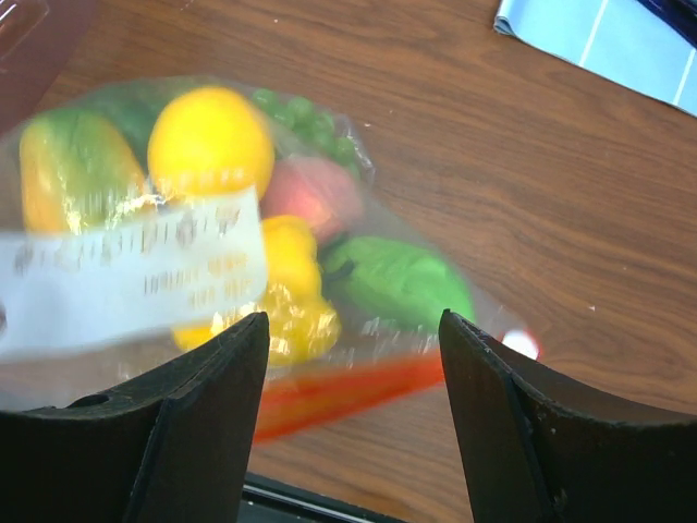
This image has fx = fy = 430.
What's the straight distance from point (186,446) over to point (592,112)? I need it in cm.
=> 37.8 centimeters
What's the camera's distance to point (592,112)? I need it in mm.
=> 341 millimeters
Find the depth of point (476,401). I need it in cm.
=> 10.5 centimeters
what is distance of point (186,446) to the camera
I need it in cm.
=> 7.8 centimeters
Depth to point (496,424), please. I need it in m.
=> 0.090 meters
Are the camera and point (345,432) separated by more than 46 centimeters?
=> Nope
